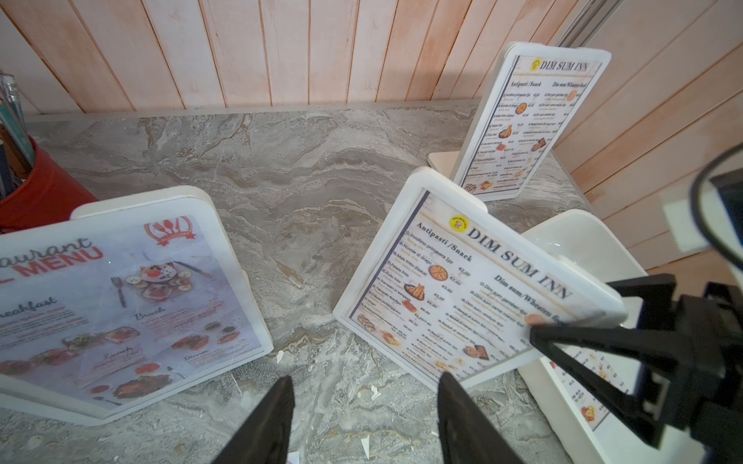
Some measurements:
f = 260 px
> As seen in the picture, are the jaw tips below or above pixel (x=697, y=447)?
Above
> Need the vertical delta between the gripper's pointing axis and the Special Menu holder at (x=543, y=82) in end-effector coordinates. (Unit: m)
Up by 0.102 meters
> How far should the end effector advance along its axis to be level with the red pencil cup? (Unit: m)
0.173 meters
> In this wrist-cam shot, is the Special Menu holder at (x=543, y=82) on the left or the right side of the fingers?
Right
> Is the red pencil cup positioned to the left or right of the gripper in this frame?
Left
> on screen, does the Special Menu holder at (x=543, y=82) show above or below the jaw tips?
Above
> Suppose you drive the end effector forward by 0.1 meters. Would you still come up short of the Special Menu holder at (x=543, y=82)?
Yep
